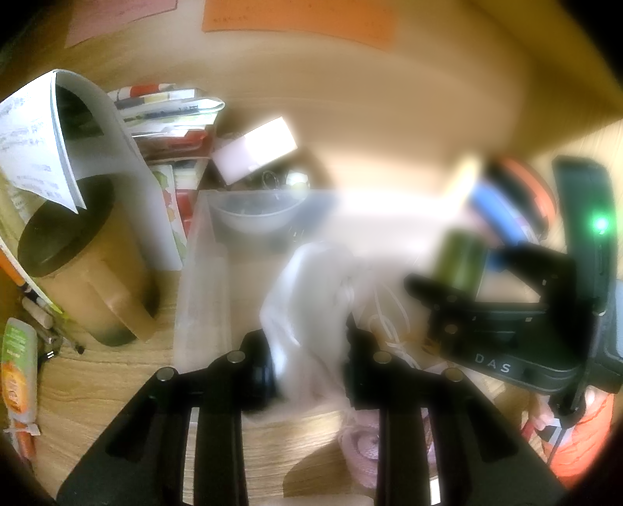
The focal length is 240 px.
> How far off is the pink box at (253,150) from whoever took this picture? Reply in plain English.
Maybe 18.8 cm.
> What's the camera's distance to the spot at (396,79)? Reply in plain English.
It's 22.1 cm away.
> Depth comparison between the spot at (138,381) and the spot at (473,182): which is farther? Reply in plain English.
It's the spot at (473,182).
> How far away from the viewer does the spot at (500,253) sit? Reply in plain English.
About 14.9 cm.
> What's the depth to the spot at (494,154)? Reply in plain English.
Roughly 33.4 cm from the viewpoint.
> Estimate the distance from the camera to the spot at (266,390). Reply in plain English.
Close to 7.0 cm.
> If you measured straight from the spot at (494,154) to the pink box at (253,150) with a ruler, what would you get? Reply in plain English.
About 44.0 cm, straight-line.
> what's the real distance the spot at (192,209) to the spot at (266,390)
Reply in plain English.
~15.8 cm
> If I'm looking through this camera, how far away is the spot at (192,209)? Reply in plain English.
It's roughly 17.7 cm from the lens.
